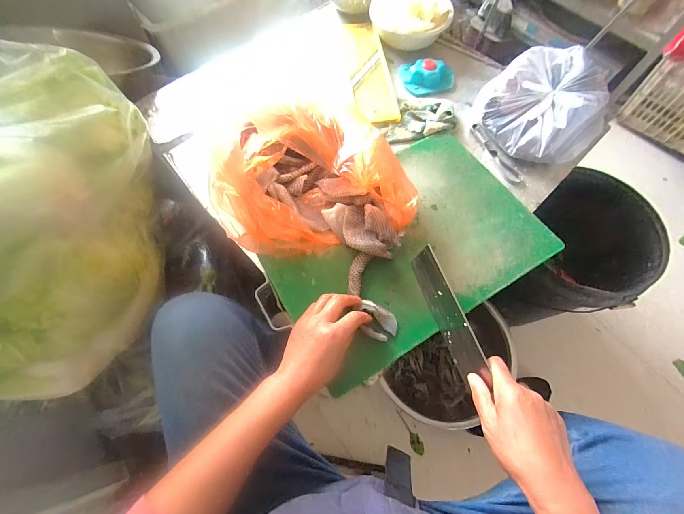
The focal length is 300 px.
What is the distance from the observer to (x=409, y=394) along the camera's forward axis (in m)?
0.798

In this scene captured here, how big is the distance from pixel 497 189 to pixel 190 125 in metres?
0.670

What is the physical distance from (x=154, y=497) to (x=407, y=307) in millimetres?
372

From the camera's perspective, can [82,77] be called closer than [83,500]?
Yes

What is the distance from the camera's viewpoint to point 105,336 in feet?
1.504

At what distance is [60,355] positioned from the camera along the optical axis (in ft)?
1.394

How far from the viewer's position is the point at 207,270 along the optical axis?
0.609 meters

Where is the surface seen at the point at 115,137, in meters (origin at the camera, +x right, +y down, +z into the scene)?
(-0.350, -0.184, 0.466)

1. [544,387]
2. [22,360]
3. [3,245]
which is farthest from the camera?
[544,387]

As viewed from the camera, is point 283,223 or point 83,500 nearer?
point 283,223

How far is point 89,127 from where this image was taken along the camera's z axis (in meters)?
0.431

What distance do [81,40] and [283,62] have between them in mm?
500

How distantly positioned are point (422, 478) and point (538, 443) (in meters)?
0.563

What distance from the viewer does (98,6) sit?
836mm

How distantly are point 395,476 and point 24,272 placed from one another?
509mm

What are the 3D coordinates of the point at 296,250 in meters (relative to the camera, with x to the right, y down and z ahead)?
(-0.077, -0.010, 0.503)

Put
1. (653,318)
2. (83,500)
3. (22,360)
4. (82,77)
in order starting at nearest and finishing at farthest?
(22,360) < (82,77) < (83,500) < (653,318)

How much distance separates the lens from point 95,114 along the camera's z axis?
44.2cm

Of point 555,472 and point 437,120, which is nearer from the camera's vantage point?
point 555,472

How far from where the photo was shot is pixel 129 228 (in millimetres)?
502

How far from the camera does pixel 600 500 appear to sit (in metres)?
0.373

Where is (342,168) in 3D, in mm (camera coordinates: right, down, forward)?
(0, -142, 482)

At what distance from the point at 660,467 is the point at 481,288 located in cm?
28.1
